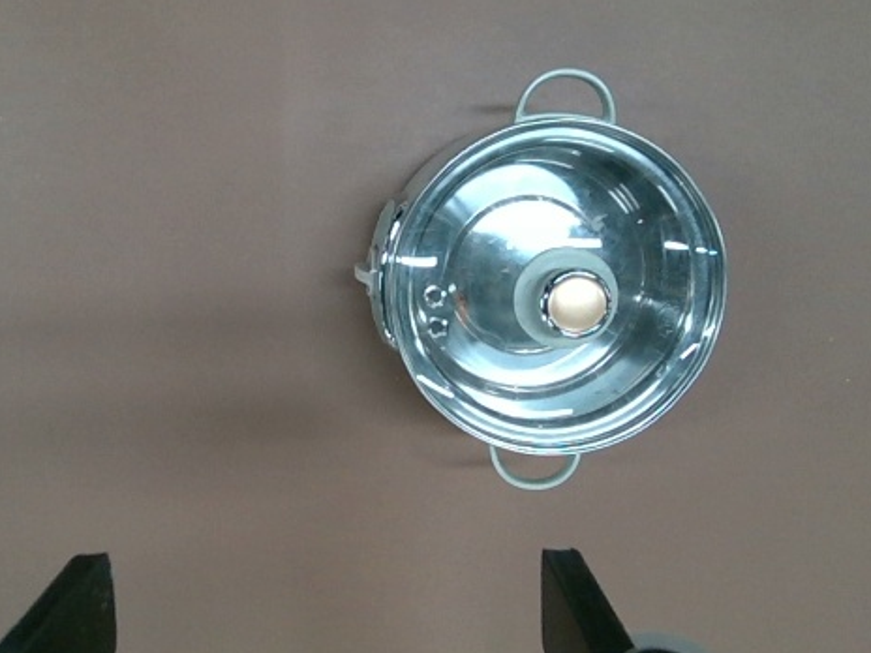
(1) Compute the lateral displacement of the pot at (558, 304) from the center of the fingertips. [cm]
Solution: 13.0 cm right
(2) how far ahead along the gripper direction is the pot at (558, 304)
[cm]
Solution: 30.3 cm
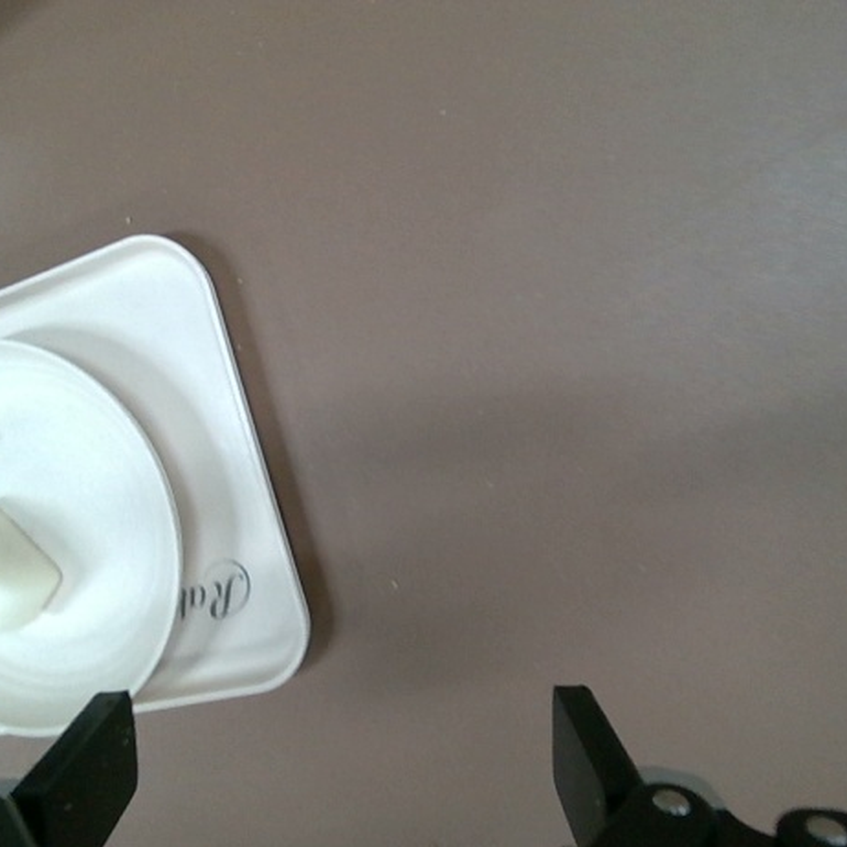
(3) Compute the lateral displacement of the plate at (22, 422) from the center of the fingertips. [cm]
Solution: 17.8 cm left
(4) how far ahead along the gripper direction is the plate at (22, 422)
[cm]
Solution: 21.0 cm
